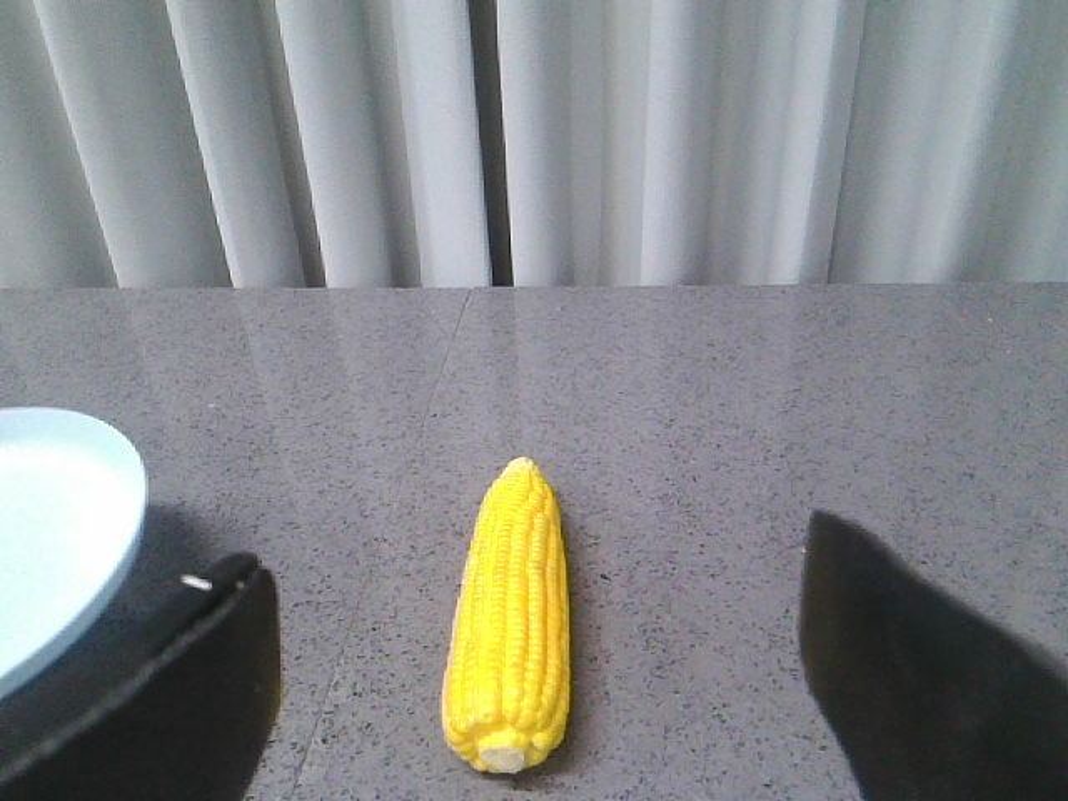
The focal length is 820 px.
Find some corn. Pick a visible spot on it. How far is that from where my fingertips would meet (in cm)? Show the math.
Where the fingertips would meet: pixel (549, 606), depth ≈ 11.7 cm
Corn: pixel (509, 618), depth ≈ 34.0 cm
Forward = object depth - fingertip depth = 34.0 - 11.7 = 22.3 cm
Right of the fingertips ≈ -1.1 cm
Down from the fingertips ≈ 6.6 cm
Total distance = √(forward² + right² + down²) = √(22.3² + (-1.1)² + 6.6²) = 23.3 cm
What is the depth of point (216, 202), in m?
0.718
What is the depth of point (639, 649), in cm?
38.1
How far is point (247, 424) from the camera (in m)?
0.561
